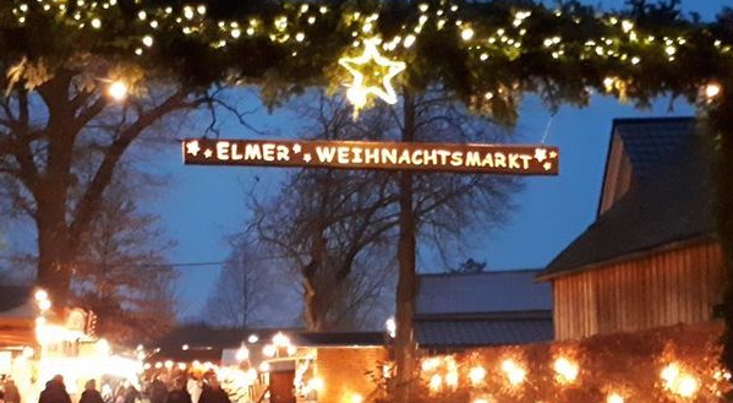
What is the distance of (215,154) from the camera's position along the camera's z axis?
12.1 m

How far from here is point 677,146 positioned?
28664 mm

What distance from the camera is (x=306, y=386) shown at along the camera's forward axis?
110 feet

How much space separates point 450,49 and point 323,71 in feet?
3.74

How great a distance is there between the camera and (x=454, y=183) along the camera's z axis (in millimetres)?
36617

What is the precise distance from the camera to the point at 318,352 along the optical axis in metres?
32.6

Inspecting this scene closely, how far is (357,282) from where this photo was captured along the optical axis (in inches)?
2601

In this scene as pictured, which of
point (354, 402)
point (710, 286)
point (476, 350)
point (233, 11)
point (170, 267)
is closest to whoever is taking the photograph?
point (233, 11)

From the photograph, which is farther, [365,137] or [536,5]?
[365,137]

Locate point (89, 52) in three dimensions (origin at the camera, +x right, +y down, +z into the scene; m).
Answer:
(-2.32, -1.25, 11.38)

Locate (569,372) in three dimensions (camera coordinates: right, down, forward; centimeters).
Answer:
(288, 244, 1973)

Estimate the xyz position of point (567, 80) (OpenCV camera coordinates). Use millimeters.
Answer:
(1828, -1106, 12631)

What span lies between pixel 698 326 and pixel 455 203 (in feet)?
67.7

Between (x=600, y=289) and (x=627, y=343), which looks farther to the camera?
(x=600, y=289)

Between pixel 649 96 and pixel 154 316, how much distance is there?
4624 cm

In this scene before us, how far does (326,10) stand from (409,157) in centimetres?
154

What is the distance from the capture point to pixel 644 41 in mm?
12610

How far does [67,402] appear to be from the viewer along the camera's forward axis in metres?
21.6

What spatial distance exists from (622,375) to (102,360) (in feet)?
64.8

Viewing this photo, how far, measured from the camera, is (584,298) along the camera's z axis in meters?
26.8

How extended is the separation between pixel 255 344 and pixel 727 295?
2994 cm

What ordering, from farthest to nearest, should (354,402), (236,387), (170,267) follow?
(170,267) > (236,387) > (354,402)
